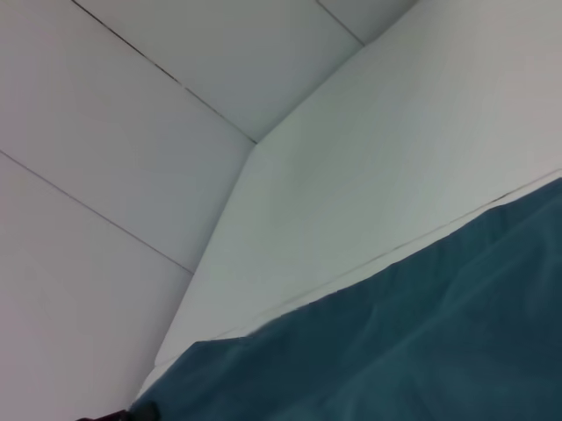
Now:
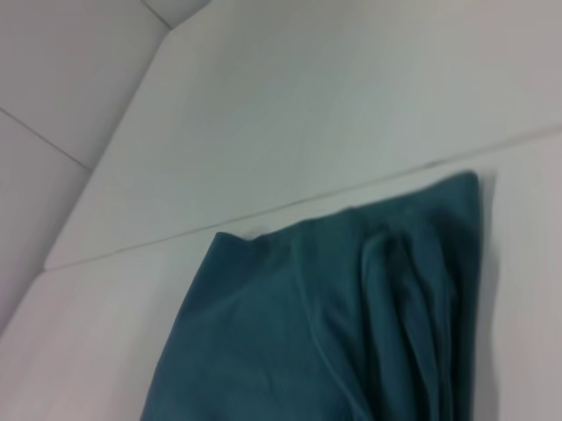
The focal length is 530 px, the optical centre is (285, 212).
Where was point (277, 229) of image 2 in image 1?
[359, 284]
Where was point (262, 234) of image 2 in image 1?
[346, 291]
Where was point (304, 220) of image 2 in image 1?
[383, 271]
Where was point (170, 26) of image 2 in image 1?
[255, 141]
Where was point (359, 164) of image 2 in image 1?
[430, 212]
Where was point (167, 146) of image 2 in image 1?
[256, 238]
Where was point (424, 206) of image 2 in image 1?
[495, 234]
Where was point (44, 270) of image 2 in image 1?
[152, 366]
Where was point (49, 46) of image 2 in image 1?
[154, 168]
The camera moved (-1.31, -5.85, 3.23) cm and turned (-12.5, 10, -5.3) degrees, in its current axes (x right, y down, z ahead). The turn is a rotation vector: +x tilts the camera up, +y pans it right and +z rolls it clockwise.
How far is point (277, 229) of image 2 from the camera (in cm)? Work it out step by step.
In image 1: (359, 284)
Lens distortion: small
Without the rotation = (359, 284) rotated by (12.5, -10, 5.3) degrees = (264, 170)
Shift in y = 170 - 229 = -59 px
Pixels from centre = 170 - 212 = -42 px
Depth = (focal length * move down - pixels from centre * move ahead) / shift = (530 * (-5.85) - (-42) * 3.23) / (-59) = (-3100.5 - (-135.66)) / (-59) = -2964.84 / (-59) = 50.3 cm
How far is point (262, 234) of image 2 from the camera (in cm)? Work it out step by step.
In image 1: (346, 291)
Lens distortion: small
Without the rotation = (346, 291) rotated by (12.5, -10, 5.3) degrees = (251, 175)
Shift in y = 175 - 234 = -59 px
Pixels from centre = 175 - 212 = -37 px
Depth = (focal length * move down - pixels from centre * move ahead) / shift = (530 * (-5.85) - (-37) * 3.23) / (-59) = (-3100.5 - (-119.51)) / (-59) = -2980.99 / (-59) = 50.5 cm
